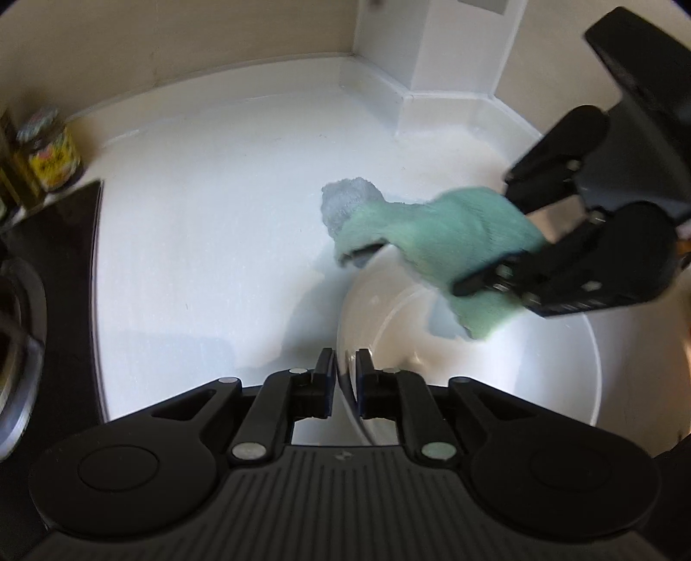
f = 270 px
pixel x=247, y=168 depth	23.8 centimeters.
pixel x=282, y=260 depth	19.0 centimeters.
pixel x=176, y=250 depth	18.2 centimeters.
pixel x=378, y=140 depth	29.1 centimeters.
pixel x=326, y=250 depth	19.8 centimeters.
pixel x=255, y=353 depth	15.6 centimeters.
